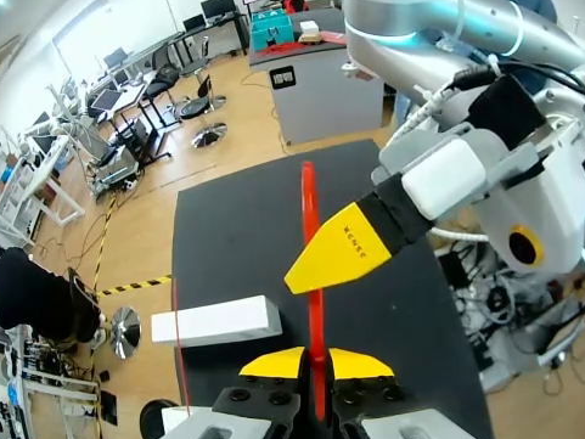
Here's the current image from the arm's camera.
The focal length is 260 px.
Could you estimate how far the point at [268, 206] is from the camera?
0.731m.
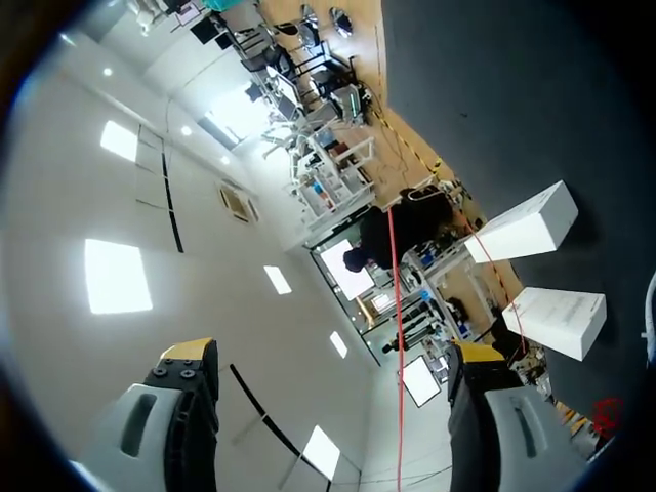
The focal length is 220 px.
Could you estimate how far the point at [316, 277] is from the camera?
6.249m.
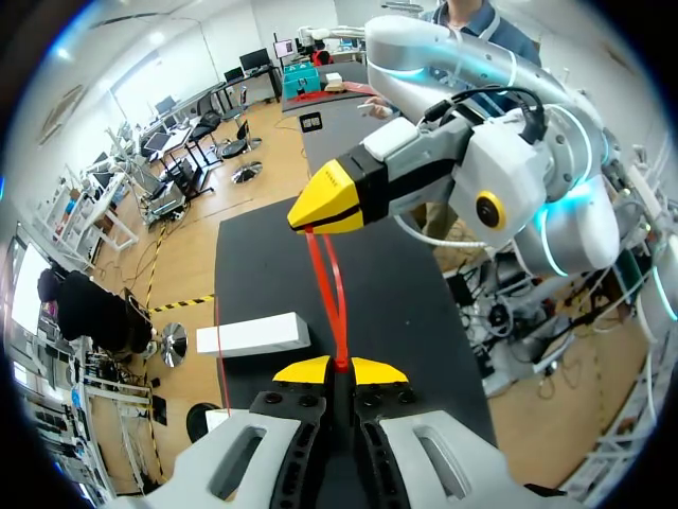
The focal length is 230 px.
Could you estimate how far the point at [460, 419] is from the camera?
0.398m.
